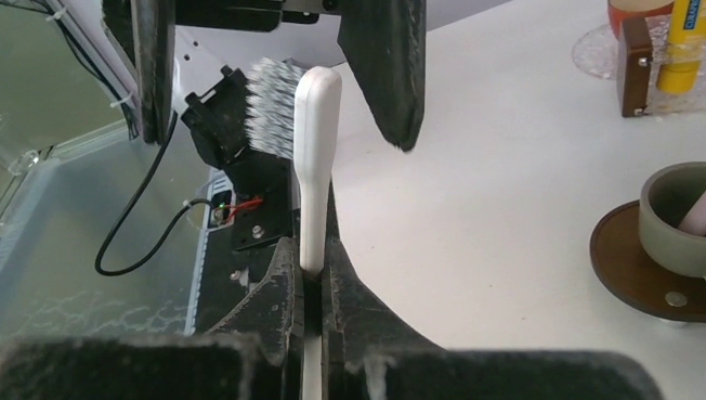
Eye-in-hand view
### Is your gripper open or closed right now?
My gripper is closed around the white handle of a brush.

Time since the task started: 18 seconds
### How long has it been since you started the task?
It has been 18 seconds since I started the task.

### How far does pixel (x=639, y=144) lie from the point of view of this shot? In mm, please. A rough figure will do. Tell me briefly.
Somewhere near 446mm.

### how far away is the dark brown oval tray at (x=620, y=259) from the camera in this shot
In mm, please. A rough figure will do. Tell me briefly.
Depth: 348mm.

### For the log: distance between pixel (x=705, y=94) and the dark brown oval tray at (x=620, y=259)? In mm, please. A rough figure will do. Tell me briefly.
It comes to 216mm.

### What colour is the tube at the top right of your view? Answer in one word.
Yellow

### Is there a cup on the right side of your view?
Yes, there is a cup on the right side.

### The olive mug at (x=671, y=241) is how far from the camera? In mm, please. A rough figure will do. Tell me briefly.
Depth: 299mm.

